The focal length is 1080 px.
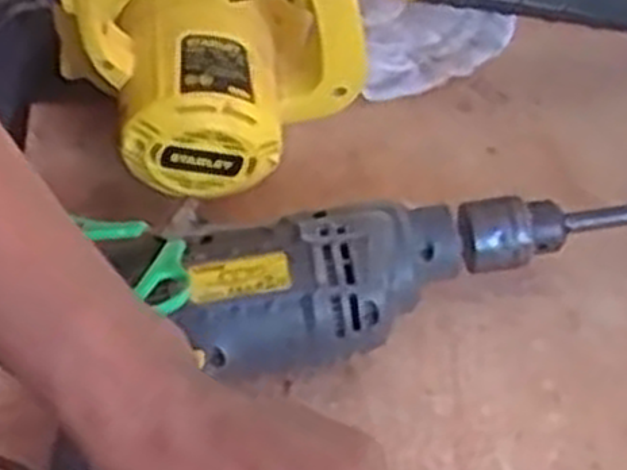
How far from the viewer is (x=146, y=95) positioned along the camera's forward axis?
0.574m

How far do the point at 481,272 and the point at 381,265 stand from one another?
3.00 inches

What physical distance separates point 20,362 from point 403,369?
10.57 inches

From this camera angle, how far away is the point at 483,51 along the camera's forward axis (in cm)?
72.7

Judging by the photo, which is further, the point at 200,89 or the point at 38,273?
the point at 200,89

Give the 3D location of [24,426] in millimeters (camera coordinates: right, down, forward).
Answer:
(-153, 101, 576)

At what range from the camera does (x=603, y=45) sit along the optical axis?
70.9 centimetres

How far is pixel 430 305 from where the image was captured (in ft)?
2.001

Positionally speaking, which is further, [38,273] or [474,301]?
[474,301]

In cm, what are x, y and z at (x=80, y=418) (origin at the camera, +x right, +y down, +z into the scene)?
(-7.8, 6.1, 36.1)

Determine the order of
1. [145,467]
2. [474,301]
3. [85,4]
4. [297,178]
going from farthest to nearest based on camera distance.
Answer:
[297,178] > [474,301] > [85,4] > [145,467]

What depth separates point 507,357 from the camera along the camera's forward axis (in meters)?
0.585

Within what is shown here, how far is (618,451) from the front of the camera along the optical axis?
1.802 ft

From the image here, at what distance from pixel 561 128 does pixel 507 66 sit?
59 millimetres

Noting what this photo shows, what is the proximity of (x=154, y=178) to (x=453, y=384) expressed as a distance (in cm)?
20.2

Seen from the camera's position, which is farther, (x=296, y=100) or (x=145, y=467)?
(x=296, y=100)

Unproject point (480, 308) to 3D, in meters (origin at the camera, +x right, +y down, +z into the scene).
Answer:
(0.094, 0.041, 0.604)

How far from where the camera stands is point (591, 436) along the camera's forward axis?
1.821 ft

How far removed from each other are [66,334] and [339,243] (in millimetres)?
221

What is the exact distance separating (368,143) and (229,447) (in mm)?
360

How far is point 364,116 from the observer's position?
710 millimetres

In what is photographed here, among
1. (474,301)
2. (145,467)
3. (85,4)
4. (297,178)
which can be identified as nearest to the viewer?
(145,467)

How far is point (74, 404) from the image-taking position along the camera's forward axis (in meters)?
0.361
